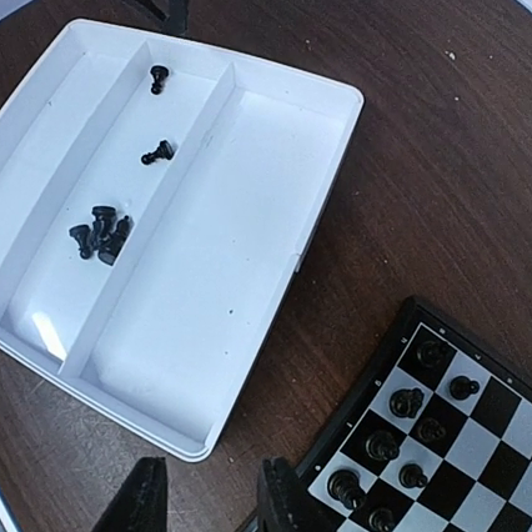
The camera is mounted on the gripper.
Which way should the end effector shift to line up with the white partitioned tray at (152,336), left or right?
left

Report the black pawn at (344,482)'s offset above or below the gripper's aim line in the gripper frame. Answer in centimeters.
12.4 cm down

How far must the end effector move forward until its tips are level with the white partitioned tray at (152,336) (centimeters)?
~17.0 cm

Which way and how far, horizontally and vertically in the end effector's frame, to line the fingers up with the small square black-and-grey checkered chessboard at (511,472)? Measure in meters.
0.200 m to the right / 0.127 m down

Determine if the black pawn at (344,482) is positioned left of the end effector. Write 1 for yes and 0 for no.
0

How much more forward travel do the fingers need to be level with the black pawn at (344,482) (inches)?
~3.2 in

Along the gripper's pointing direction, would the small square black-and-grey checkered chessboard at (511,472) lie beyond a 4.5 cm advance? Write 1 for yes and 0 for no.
1

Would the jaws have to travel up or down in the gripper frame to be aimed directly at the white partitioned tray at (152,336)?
down

